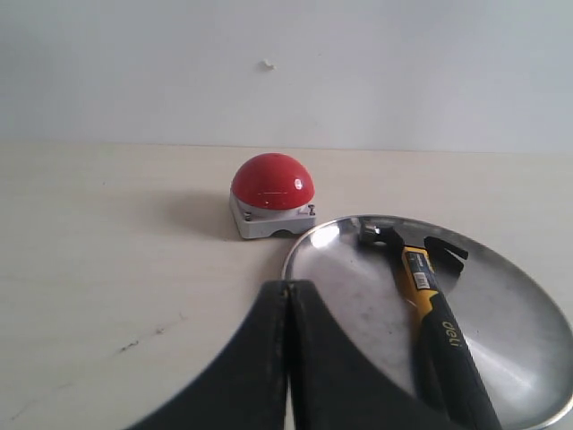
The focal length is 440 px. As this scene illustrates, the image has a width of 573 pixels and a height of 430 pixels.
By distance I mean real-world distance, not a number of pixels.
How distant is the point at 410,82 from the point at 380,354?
0.435m

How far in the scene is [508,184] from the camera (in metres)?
0.671

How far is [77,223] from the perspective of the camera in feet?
1.489

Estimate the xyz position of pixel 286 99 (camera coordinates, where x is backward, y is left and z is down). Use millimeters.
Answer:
(-632, -3, -137)

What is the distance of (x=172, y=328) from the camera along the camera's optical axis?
1.154 feet

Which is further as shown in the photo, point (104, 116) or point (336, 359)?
point (104, 116)

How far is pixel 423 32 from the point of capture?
61.0 cm

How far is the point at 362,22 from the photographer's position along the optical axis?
0.584 m

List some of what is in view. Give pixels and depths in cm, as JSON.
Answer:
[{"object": "plate", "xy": [358, 287], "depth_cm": 42.0}, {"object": "hammer", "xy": [436, 323], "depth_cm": 35.1}]

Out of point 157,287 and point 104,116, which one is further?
point 104,116

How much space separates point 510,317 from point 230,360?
15.94 inches

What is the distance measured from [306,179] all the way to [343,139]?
23.5cm

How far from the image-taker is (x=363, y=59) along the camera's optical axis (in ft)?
2.025

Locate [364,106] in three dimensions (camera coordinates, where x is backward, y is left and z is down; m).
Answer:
(-0.664, -0.120, -0.134)

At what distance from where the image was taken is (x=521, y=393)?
0.335 m

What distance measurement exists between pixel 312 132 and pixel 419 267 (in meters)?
0.316

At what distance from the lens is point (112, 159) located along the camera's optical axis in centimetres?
58.2

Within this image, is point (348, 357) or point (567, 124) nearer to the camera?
point (348, 357)
